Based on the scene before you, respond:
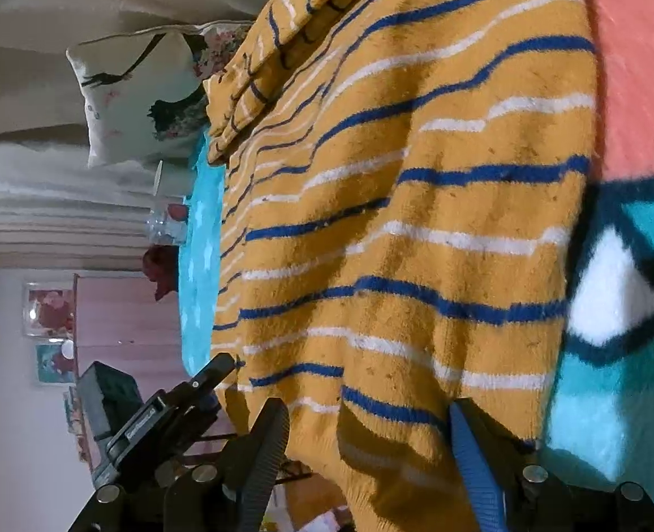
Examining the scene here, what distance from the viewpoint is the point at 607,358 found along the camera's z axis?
7.3 centimetres

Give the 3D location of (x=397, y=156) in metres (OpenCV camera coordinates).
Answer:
(0.029, -0.047, 0.141)

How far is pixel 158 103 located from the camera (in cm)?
48.1

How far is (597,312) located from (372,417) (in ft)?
0.272

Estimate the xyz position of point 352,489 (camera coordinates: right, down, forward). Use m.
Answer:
(0.008, 0.085, 0.113)

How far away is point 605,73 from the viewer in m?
0.074

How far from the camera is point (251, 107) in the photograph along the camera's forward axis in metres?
0.296

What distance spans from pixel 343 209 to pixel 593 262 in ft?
0.336

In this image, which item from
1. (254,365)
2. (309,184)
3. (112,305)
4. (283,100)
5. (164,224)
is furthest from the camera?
(112,305)

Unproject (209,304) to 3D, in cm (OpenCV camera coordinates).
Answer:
(-17.1, 5.2, 48.0)

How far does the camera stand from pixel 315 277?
0.168 meters

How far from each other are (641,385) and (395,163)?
0.124 metres

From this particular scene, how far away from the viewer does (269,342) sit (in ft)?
0.601

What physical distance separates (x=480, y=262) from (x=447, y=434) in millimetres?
58

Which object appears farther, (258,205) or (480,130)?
(258,205)

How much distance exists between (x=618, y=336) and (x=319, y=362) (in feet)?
0.446

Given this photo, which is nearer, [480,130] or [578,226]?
[578,226]

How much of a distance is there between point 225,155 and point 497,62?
32.8 cm

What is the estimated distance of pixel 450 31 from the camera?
122 mm

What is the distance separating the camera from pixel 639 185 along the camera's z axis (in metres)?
0.068

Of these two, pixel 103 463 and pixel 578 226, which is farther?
pixel 103 463

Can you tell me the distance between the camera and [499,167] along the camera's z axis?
101 mm

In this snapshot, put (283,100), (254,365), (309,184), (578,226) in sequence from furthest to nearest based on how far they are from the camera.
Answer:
(283,100)
(254,365)
(309,184)
(578,226)
